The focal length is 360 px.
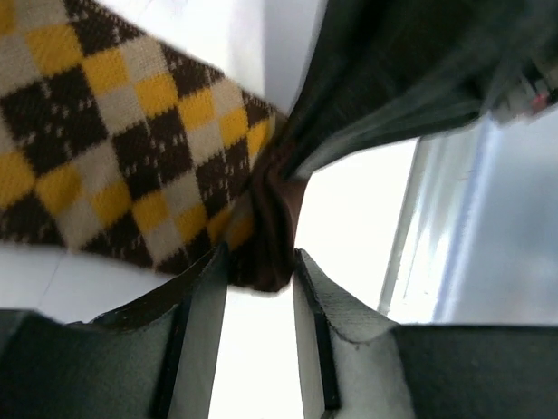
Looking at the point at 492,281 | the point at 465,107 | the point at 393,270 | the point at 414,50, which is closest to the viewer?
the point at 414,50

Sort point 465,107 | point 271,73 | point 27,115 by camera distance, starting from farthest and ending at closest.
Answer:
point 271,73 > point 465,107 > point 27,115

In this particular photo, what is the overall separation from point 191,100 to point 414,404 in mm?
124

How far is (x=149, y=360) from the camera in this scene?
0.200 ft

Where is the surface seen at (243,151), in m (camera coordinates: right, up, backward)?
(-0.014, 0.023, -0.140)

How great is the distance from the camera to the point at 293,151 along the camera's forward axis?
14.2 centimetres

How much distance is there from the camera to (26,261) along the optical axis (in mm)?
115

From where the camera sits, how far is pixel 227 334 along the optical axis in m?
0.17

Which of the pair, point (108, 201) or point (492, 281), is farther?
point (492, 281)

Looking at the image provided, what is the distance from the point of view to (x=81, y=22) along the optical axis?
0.11 metres

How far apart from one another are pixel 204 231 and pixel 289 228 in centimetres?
3.5

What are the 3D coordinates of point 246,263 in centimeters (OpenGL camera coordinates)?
(-1.4, -2.3, -15.3)

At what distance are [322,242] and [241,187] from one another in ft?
0.23

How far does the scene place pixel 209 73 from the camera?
0.448ft

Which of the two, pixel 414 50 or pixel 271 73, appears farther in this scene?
pixel 271 73

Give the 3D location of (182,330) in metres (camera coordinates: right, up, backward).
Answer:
(-0.022, -0.028, -0.080)

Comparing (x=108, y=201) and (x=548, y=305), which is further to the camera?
(x=548, y=305)

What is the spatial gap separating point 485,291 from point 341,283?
0.20m

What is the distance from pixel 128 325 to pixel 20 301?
0.08m

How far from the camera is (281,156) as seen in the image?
151mm

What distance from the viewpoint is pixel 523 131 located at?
0.31 meters

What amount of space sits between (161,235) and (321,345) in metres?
0.08

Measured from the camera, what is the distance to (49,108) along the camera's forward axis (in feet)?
0.34
